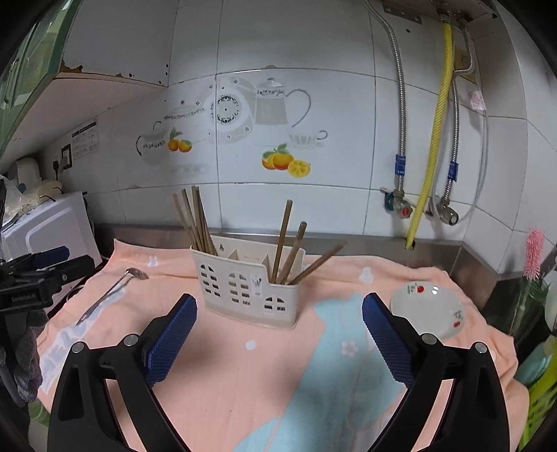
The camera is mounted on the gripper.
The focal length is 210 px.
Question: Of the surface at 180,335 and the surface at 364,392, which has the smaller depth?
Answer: The surface at 180,335 and the surface at 364,392 differ in depth, and the closer of them is the surface at 180,335.

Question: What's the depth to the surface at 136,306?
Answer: The z-distance from the camera to the surface at 136,306 is 0.386 meters.

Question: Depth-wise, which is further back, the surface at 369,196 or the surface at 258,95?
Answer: Of the surface at 369,196 and the surface at 258,95, the more remote from the camera is the surface at 369,196.

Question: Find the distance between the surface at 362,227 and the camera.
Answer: The surface at 362,227 sits 0.464 meters from the camera.

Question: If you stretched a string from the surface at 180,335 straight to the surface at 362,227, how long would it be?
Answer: In the real scene, the surface at 180,335 and the surface at 362,227 are separated by 0.452 meters, point to point.

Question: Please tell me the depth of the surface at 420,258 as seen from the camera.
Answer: The estimated depth of the surface at 420,258 from the camera is 0.448 meters.

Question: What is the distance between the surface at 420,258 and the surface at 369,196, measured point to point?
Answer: The estimated distance from the surface at 369,196 to the surface at 420,258 is 0.210 meters.

